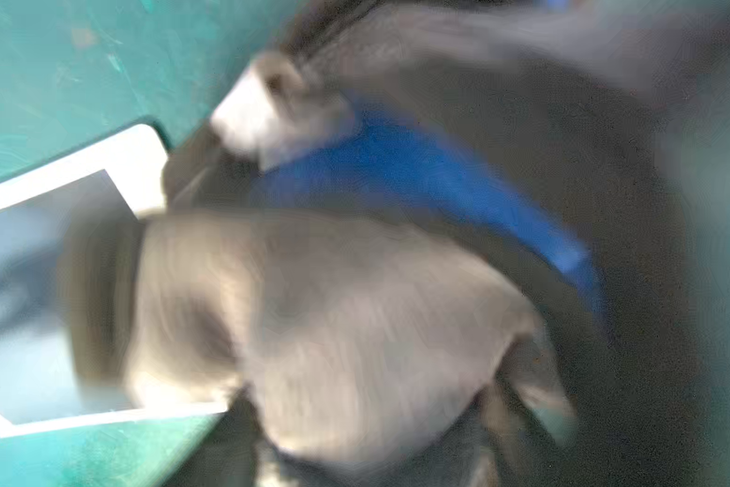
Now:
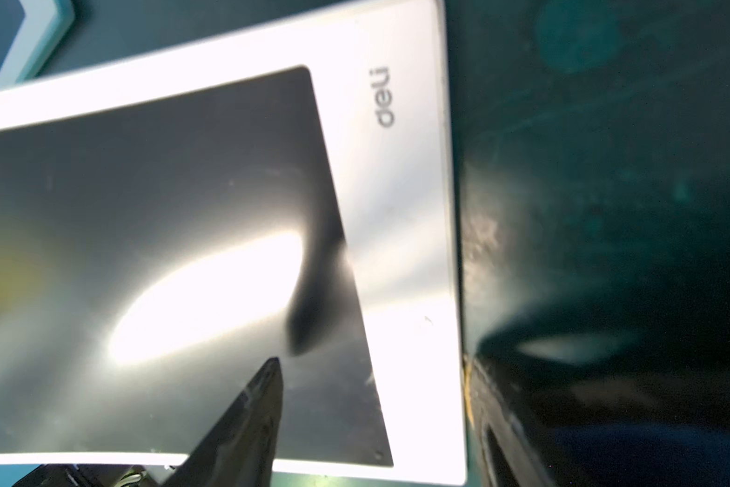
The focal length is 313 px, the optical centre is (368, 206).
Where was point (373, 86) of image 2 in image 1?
[139, 176]
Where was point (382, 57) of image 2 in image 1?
[137, 161]
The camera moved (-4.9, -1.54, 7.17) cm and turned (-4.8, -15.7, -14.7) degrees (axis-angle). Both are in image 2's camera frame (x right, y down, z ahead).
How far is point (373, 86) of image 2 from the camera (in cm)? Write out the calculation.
In image 1: (139, 176)
Lens distortion: small, but non-square pixels can throw off triangulation
Depth by eye ≈ 7.0 cm
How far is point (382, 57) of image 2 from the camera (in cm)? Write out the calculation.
In image 1: (137, 161)
Lens distortion: small, but non-square pixels can throw off triangulation
Depth by eye ≈ 6.7 cm
